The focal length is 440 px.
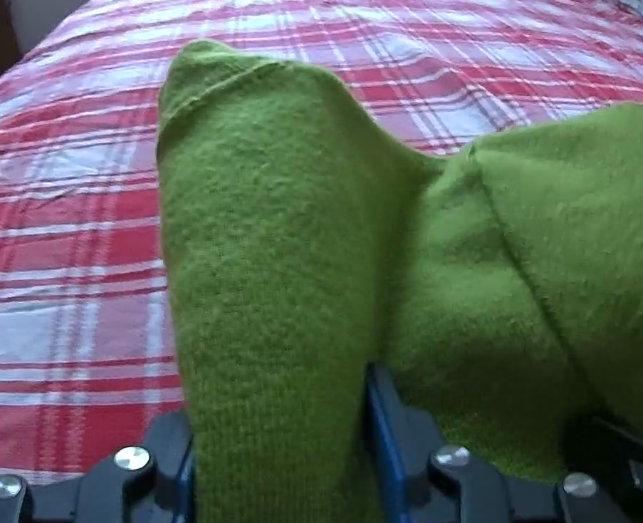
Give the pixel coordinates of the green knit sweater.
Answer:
(303, 235)

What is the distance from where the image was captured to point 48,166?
286 millimetres

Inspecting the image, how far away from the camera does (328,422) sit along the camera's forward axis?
3.72 inches

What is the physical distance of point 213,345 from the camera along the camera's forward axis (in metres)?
0.099

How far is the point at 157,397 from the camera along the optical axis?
168 millimetres

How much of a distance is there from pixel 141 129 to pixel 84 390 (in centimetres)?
23.1

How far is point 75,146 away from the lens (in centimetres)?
30.6

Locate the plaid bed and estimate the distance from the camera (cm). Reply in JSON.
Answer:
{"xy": [18, 278], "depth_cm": 20.8}

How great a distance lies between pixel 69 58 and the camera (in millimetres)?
471

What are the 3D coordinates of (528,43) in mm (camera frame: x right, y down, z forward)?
(294, -300, 504)

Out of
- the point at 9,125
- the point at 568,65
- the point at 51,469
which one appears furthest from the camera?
the point at 568,65

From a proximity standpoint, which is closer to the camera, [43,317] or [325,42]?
[43,317]

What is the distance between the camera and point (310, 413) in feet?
0.305

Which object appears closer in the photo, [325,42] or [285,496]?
[285,496]

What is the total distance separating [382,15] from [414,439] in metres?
0.605

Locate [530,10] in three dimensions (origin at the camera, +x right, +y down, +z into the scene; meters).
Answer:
(0.409, -0.476, 0.664)

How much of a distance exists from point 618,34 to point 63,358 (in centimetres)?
100.4

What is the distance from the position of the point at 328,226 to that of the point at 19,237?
0.219 m

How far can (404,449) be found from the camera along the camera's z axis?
3.21 inches
